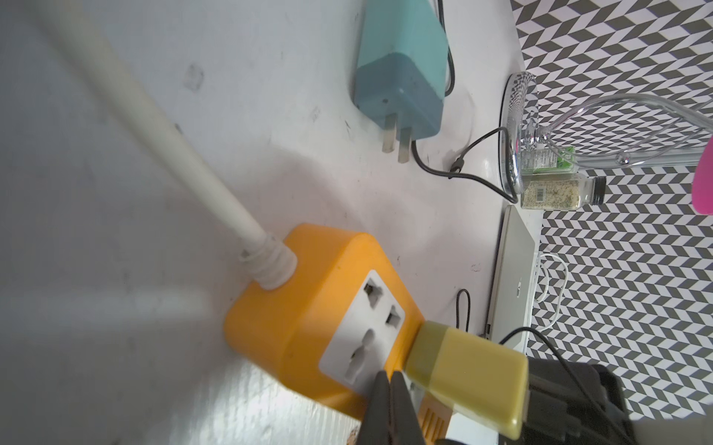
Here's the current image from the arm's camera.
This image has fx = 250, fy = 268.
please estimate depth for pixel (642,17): 341mm
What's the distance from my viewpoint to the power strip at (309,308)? 75mm
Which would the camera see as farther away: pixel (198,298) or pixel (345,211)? pixel (345,211)
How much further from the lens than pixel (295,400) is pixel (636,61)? 303mm
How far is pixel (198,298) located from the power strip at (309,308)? 36mm
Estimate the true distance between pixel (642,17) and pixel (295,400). 580mm
